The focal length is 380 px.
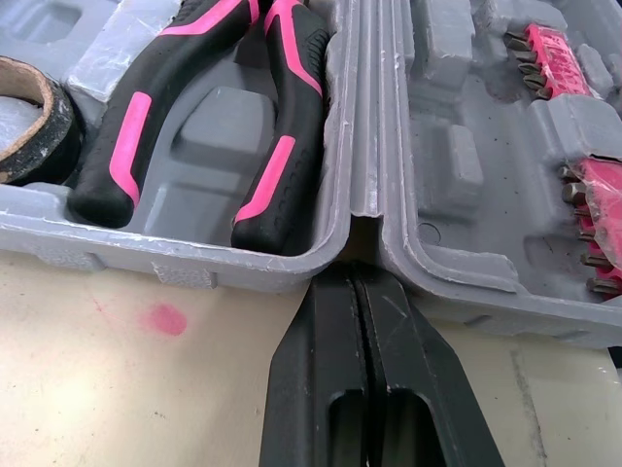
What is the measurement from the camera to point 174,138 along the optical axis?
105 mm

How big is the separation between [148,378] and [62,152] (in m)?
0.058

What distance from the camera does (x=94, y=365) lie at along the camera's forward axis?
8.9 centimetres

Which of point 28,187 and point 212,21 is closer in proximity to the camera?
point 28,187

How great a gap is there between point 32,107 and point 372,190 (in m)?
0.088

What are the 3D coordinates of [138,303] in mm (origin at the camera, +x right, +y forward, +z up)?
(-44, 97, -17)

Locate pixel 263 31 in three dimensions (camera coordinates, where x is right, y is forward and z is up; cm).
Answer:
(-1.7, 13.2, 7.0)

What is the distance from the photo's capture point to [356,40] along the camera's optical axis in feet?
0.400

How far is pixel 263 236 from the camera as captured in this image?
80 mm

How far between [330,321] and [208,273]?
0.029 meters

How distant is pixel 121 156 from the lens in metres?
0.082

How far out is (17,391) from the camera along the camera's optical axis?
3.29 inches

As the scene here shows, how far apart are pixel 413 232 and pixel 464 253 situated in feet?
0.044

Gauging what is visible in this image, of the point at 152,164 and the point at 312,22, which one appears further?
the point at 312,22

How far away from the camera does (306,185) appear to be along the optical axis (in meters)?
0.094

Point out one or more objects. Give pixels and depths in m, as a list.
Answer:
- tool case (340, 208): 0.085 m

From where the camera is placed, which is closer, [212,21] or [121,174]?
[121,174]

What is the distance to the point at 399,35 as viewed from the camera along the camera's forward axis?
0.415ft
